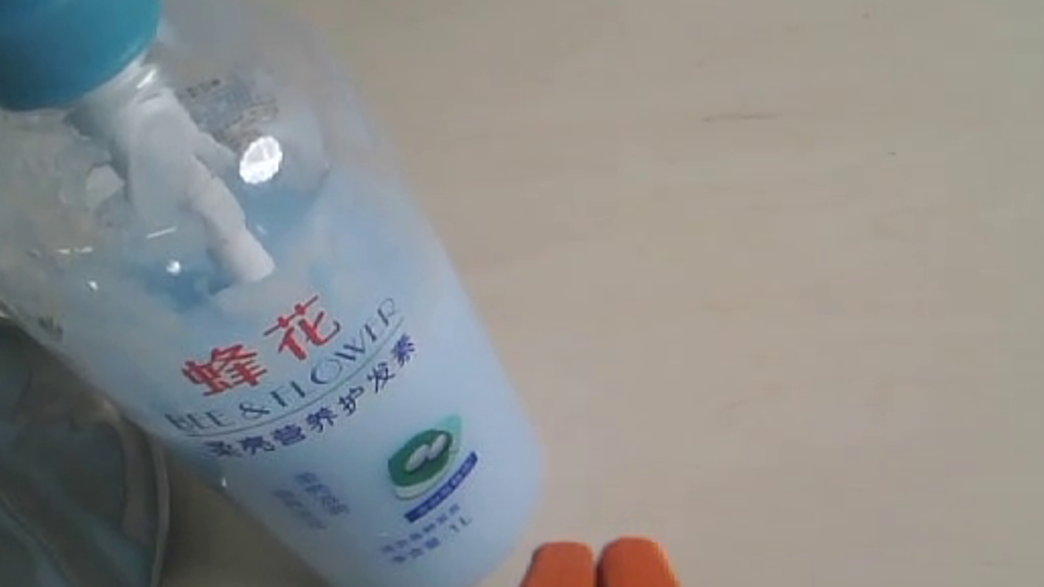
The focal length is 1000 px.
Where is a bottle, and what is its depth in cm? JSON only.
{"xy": [285, 360], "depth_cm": 20.9}
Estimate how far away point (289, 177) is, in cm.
19.9
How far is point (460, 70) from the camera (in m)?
0.47
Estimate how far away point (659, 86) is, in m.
0.43
